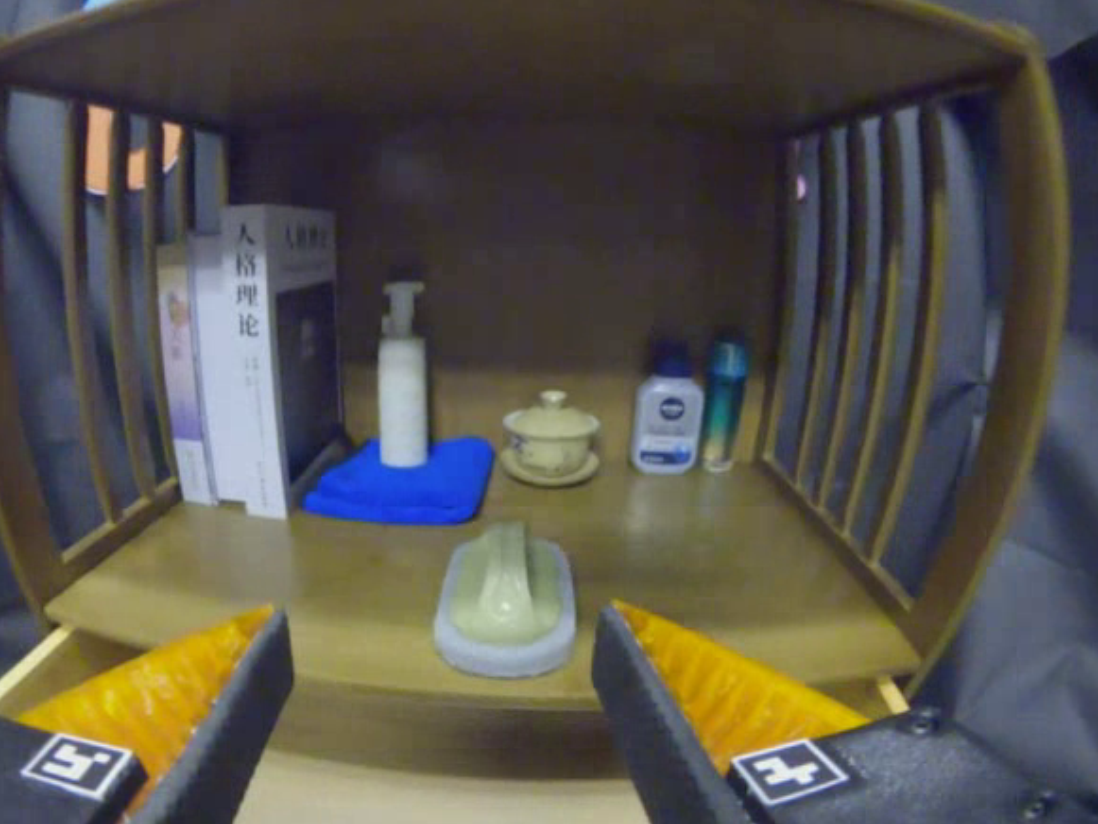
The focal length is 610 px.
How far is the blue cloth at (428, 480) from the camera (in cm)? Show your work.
Actual size ≈ 14.0 cm
Edges: (320, 480), (488, 480)
Size in the image = 488 − 320 = 168 px
Distance = focal length × actual size / size in the image = 610 × 14.0 / 168 = 50.8 cm
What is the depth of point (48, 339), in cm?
103.5
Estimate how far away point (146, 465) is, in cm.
43.4
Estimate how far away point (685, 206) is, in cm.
50.9
